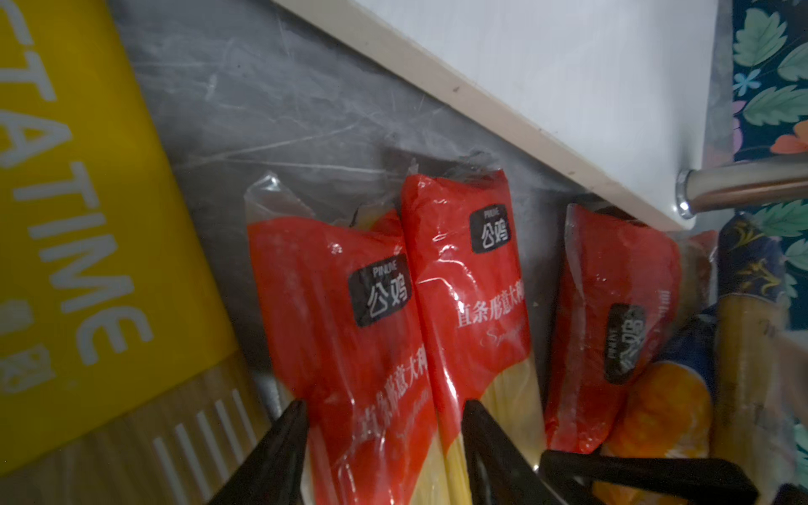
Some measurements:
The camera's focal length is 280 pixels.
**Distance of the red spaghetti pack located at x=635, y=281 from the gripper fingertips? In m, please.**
0.196m

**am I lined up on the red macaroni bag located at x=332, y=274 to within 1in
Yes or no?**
no

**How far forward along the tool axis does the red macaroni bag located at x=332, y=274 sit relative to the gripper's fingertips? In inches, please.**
0.8in

